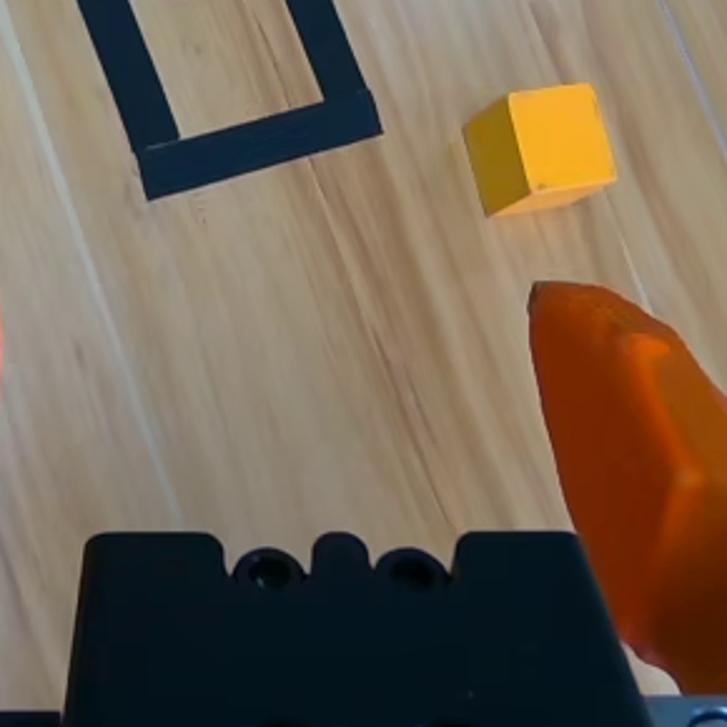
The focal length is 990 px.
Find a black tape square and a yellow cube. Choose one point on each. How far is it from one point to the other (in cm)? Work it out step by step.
Black tape square: at (174, 166), depth ~ 38.1 cm
Yellow cube: at (537, 149), depth ~ 37.2 cm
Offset in the image plane ~ 13.8 cm
Depth offset = 38.1 - 37.2 = 0.9 cm
Distance = sqrt(offset in the image plane**2 + depth offset**2) = sqrt(13.8**2 + 0.9**2) = 13.8 cm
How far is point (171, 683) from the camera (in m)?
0.070
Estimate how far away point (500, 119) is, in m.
0.380
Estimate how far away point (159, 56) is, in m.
0.389
